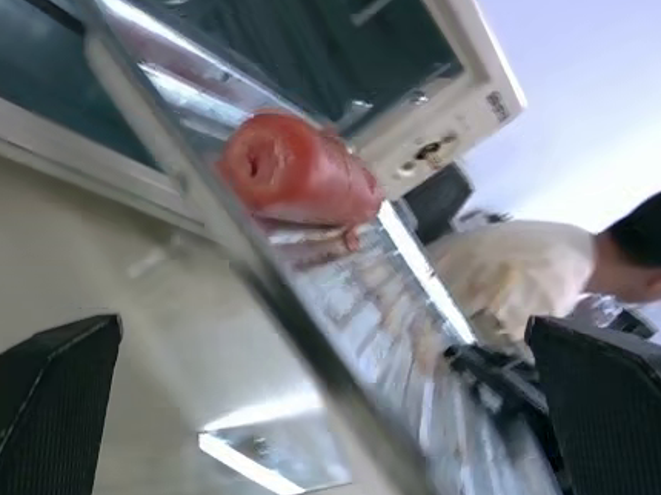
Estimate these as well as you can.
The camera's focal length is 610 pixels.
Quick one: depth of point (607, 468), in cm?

8.1

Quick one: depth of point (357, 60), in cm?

40.0

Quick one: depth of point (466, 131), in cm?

36.0

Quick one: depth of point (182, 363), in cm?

25.4

